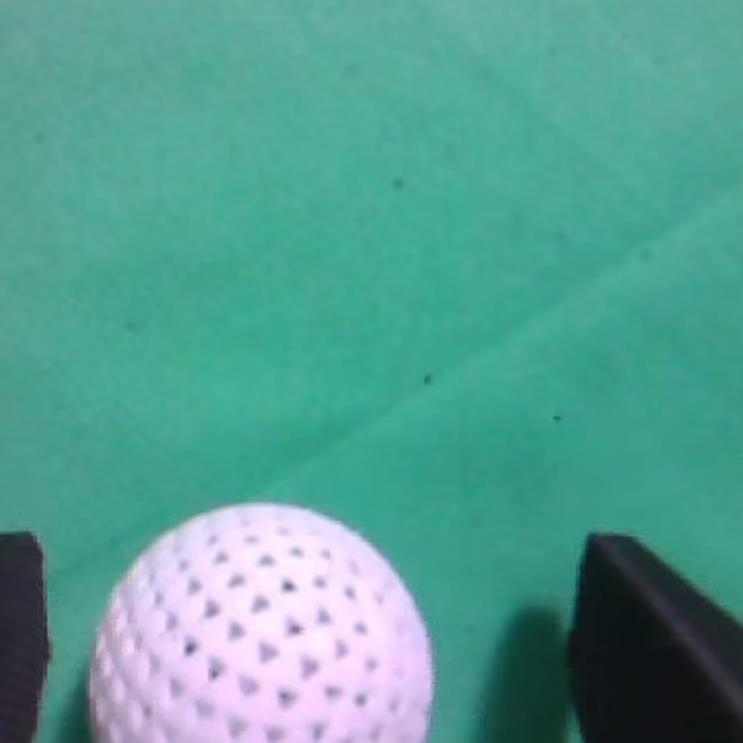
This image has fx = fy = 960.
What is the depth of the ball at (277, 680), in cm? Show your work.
Real span ≈ 3.8 cm
Endpoints: (89, 680), (433, 680)
Span in the image = 433 − 89 = 344 px
Depth = focal length × real span ÷ span in the image = 960 × 3.8 ÷ 344 = 10.6 cm
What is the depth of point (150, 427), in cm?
13.9
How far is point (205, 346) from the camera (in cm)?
14.0
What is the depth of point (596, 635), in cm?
11.2
